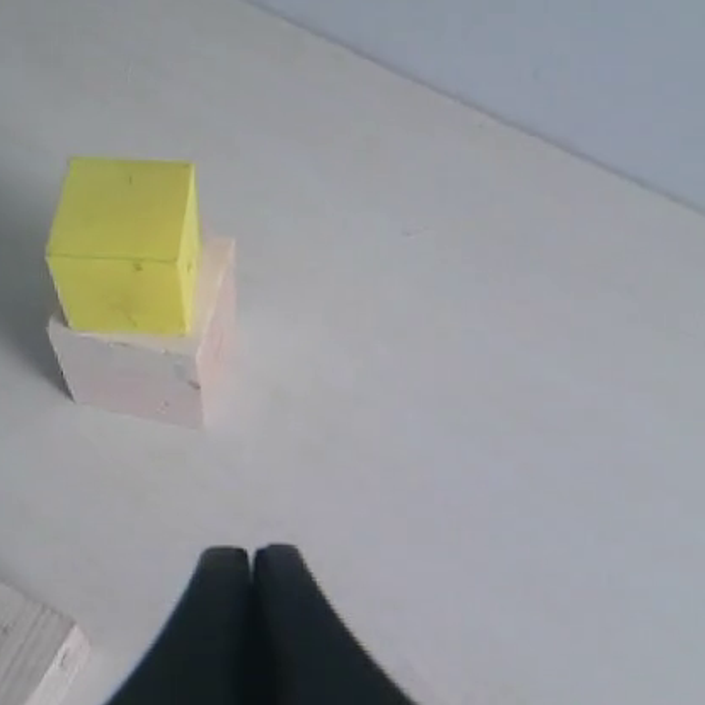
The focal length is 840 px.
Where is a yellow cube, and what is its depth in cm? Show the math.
Position in the image: (125, 246)
Opposite edges: (120, 331), (127, 160)
Size in the image = √((127 − 120)² + (331 − 160)²) = 171 px
Physical size ≈ 8.3 cm
Depth = focal length × physical size ÷ size in the image = 840 × 8.3 ÷ 171 = 40.8 cm
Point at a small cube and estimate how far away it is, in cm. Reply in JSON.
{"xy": [11, 656], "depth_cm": 37.9}
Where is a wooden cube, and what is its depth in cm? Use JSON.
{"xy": [143, 375], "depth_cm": 45.4}
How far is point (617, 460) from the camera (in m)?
0.47
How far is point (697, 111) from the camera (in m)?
0.51
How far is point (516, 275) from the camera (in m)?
0.54
